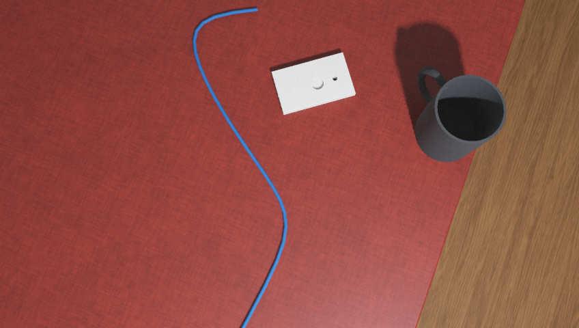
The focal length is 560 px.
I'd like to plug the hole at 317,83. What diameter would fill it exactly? 1.6 centimetres
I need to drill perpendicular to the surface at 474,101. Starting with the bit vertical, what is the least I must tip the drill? 90°
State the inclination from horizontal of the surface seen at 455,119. 0°
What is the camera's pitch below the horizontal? 80°
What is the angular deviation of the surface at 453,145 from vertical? 0°
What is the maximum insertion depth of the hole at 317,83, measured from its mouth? 0.5 centimetres
